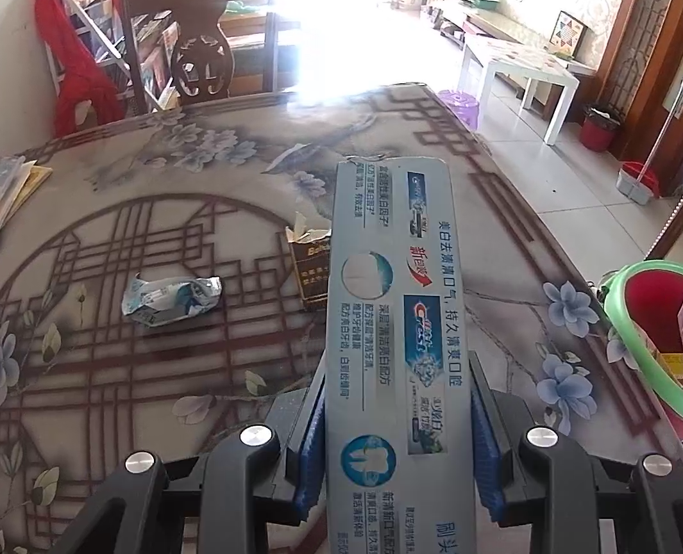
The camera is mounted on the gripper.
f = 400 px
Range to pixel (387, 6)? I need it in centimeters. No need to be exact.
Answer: 393cm, roughly.
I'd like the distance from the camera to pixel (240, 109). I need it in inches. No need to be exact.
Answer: Pixel (240, 109) sits about 22in away.
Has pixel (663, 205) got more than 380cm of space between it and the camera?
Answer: no
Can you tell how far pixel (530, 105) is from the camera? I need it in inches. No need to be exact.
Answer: Its depth is about 88in.
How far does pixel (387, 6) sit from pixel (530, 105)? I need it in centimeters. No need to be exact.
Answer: Around 281cm.
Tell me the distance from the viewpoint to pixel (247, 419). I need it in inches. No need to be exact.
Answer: 11in.
